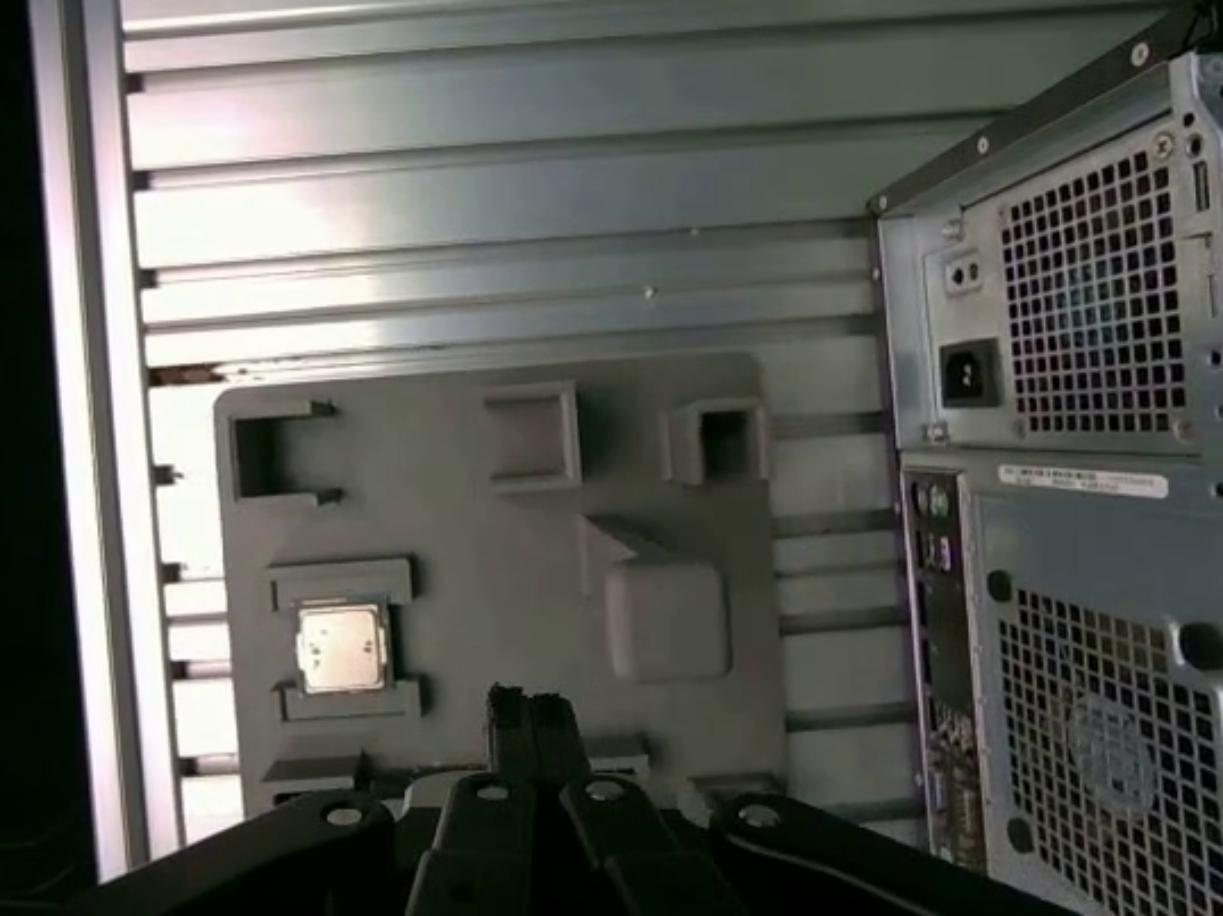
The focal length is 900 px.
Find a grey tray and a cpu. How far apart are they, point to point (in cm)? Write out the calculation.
Grey tray: at (519, 567), depth ≈ 35.7 cm
Cpu: at (342, 648), depth ≈ 34.5 cm
Offset across the image ≈ 7.4 cm
Depth offset = 35.7 - 34.5 = 1.2 cm
Straight-line distance = √(offset across the image² + depth offset²) = √(7.4² + 1.2²) = 7.5 cm
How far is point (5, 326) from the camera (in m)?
1.198
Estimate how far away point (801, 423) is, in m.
0.364
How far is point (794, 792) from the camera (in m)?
0.363
